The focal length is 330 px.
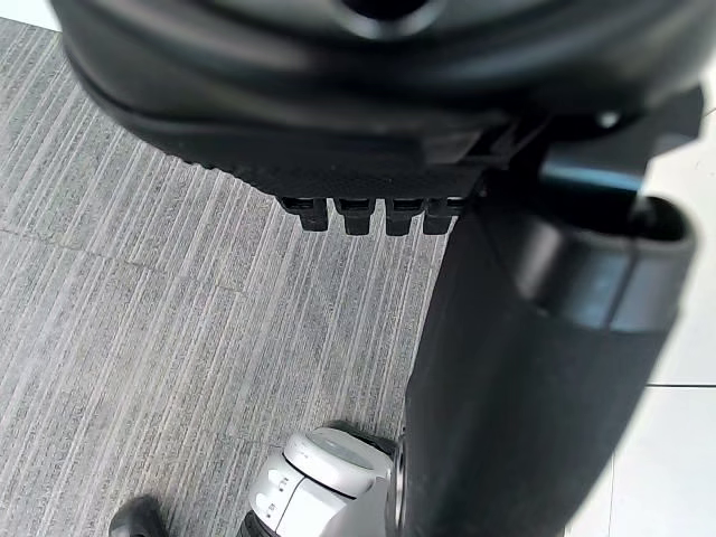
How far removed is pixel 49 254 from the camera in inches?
21.62

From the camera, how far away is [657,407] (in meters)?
0.471

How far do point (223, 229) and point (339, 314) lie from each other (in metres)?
0.266

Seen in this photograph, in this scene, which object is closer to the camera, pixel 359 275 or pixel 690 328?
pixel 690 328

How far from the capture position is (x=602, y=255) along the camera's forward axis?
0.041m

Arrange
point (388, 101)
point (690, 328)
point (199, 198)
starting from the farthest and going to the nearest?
point (199, 198) → point (690, 328) → point (388, 101)

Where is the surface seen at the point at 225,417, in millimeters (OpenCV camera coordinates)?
(-243, 217, 544)

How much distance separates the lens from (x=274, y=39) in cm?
3.9

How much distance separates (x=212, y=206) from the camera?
619 mm

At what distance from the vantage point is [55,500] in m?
0.475

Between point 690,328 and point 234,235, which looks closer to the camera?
point 690,328

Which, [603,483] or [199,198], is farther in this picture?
[199,198]

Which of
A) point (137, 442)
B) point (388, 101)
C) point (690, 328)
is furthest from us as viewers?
point (137, 442)

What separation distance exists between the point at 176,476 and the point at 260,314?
274mm

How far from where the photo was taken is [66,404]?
0.506 m

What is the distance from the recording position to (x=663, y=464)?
439 mm

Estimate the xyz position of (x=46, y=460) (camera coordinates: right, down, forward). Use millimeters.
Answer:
(-489, 261, 484)

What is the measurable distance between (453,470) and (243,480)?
1.918ft

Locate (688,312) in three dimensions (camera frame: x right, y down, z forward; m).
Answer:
(0.439, 0.038, 0.461)

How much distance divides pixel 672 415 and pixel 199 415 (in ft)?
2.273

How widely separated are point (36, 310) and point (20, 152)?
0.961 ft

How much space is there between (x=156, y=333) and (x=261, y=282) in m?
0.187

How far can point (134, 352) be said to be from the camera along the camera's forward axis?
21.29 inches
